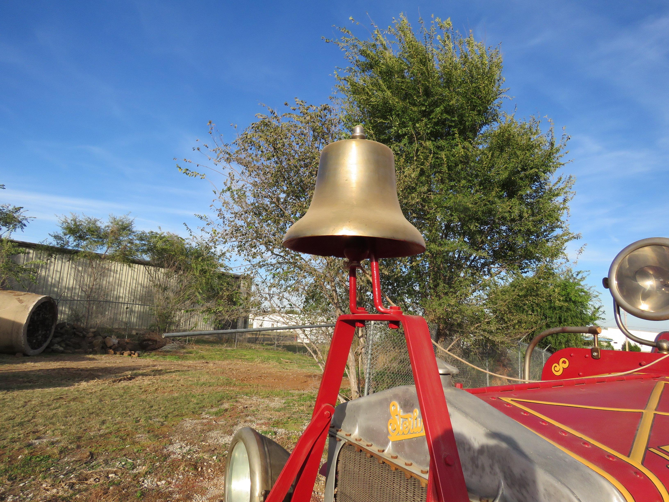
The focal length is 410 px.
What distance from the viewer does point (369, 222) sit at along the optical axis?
1.44m

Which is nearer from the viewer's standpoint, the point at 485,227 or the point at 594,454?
the point at 594,454

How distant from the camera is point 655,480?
3.65 ft

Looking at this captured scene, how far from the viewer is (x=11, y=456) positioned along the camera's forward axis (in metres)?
4.43

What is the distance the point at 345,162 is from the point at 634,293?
164cm

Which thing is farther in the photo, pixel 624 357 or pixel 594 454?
pixel 624 357

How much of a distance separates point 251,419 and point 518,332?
19.7 feet

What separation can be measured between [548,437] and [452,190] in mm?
8912

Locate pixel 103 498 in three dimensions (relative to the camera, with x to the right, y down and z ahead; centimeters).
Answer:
(-201, 216, 362)

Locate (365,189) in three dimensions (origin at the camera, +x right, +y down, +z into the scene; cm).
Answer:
(12, -24, 164)

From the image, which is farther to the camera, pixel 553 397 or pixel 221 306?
pixel 221 306

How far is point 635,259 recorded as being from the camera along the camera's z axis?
2127 millimetres

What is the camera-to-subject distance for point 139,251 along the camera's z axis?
1989 cm

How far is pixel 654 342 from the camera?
2.46m

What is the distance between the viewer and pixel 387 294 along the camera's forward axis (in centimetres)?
802

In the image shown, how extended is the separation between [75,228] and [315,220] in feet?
70.0

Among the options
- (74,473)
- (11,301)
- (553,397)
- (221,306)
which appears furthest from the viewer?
(11,301)

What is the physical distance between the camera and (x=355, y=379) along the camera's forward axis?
7.46 m

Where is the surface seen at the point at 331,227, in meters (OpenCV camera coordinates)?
(-0.01, -0.08, 1.43)

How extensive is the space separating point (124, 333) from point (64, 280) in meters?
3.88

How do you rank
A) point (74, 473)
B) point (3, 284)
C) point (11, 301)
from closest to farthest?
point (74, 473) < point (11, 301) < point (3, 284)

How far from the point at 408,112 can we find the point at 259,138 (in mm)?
3942

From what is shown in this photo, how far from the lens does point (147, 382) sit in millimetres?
9219
